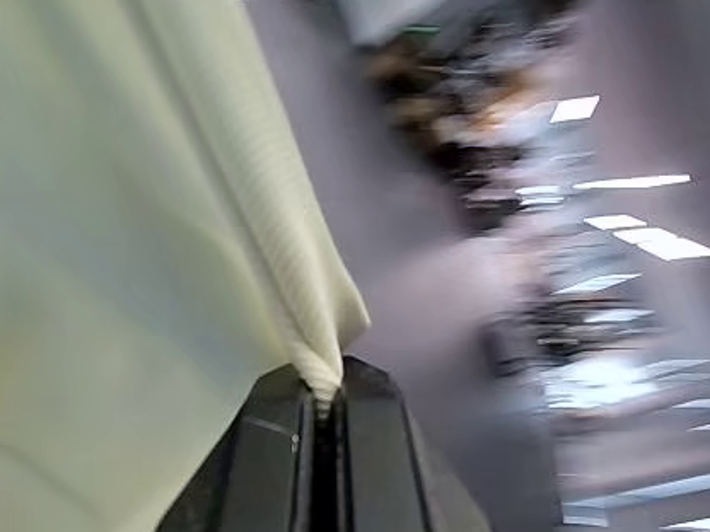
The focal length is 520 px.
1. How far from the camera would you say pixel (x=321, y=422) is?
~75 millimeters
2. farther from camera: pixel (x=313, y=299) or pixel (x=372, y=488)?
pixel (x=313, y=299)
3. Work out how far pixel (x=372, y=488) is from pixel (x=296, y=422).
~15 millimeters
4. Is the camera more than 100 millimeters away from pixel (x=379, y=403)? Return a boolean.
false
5. What's the camera's distance to pixel (x=226, y=200)?
~81 millimeters
6. Where along the depth axis is pixel (x=296, y=422), counting from the camera?
~71 millimeters
7. What is the depth value of pixel (x=273, y=442)?
~67 millimeters
8. Next, the distance between pixel (x=321, y=422) and pixel (x=273, y=442).
~10 millimeters
